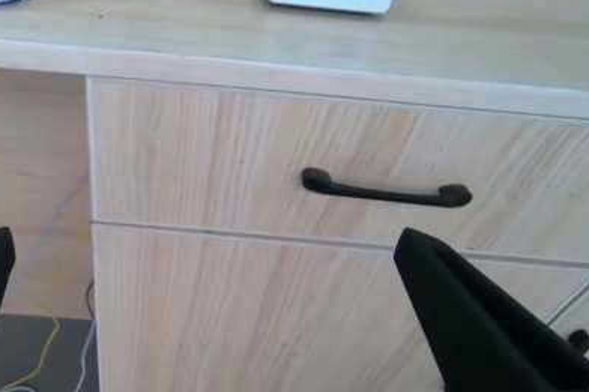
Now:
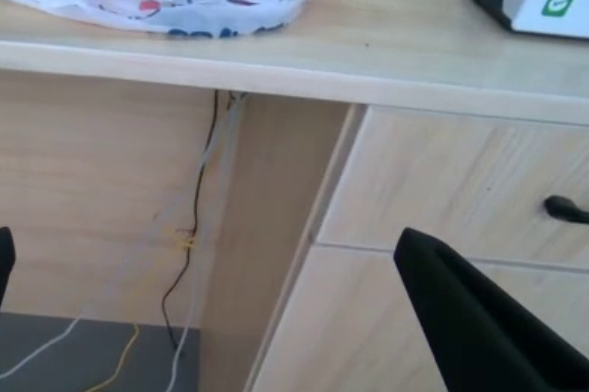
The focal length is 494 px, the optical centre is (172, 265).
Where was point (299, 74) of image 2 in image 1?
[3, 45]
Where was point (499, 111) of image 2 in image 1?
[215, 80]
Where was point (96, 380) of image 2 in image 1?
[19, 374]
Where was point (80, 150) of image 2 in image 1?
out of view
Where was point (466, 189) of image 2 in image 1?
[220, 162]
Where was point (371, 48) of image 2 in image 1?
[102, 21]
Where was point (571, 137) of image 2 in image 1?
[298, 106]
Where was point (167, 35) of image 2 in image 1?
out of view
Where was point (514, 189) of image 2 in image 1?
[268, 162]
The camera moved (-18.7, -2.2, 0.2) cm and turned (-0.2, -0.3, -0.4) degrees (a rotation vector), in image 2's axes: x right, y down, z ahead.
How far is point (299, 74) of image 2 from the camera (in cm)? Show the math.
Match in image 1: (3, 45)
Lens distortion: small
Corrected for the turn = (3, 45) rotated by (0.2, 0.3, 0.4) degrees = (7, 42)
Disparity in x = 7 - 299 = -292 px
Pixels from centre = 7 - 172 = -165 px
Depth = (focal length × move right - pixels from centre × move ahead) / disparity = (494 × (-18.7) - (-165) × 0.2) / (-292) = (-9237.8 - (-33)) / (-292) = -9204.8 / (-292) = 31.5 cm
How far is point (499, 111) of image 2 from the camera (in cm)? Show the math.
Match in image 1: (215, 80)
Lens distortion: small
Corrected for the turn = (215, 80) rotated by (0.2, 0.3, 0.4) degrees = (219, 78)
Disparity in x = 219 - 499 = -280 px
Pixels from centre = 219 - 172 = 47 px
Depth = (focal length × move right - pixels from centre × move ahead) / disparity = (494 × (-18.7) - 47 × 0.2) / (-280) = (-9237.8 - 9.4) / (-280) = -9247.2 / (-280) = 33.0 cm
